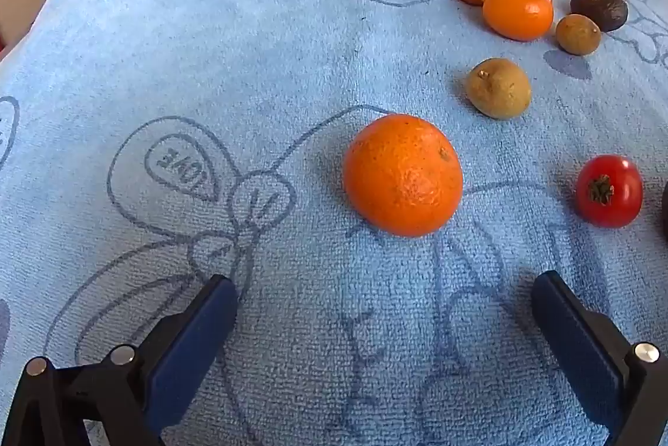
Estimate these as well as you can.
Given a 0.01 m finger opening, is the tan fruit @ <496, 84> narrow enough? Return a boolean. false
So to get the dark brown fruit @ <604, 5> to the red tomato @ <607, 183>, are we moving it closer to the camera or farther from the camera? closer
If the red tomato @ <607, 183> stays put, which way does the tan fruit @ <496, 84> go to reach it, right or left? right
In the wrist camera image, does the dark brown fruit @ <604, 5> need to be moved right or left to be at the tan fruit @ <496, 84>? left
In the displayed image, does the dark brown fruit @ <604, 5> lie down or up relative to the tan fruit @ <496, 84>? up
